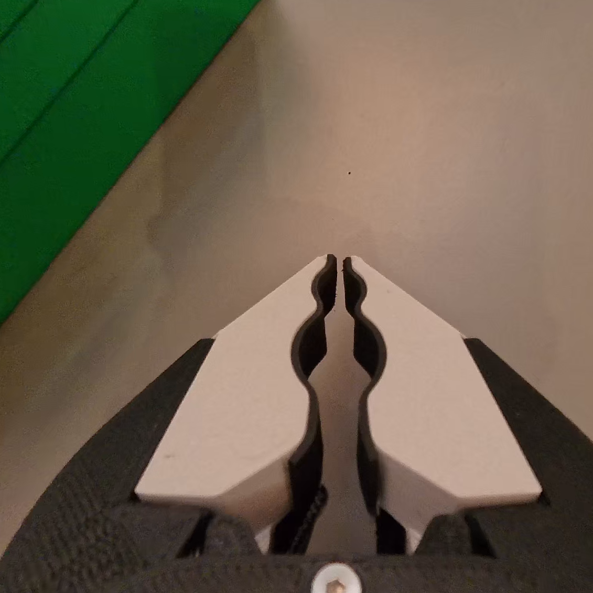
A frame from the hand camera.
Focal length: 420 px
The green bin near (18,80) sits 168 mm from the camera.
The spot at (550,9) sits 182 mm from the camera.
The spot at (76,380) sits 203 mm from the camera.
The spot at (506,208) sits 164 mm from the camera.
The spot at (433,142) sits 182 mm from the camera.
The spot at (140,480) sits 68 mm from the camera.
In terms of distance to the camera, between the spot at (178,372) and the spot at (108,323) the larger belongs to the spot at (108,323).
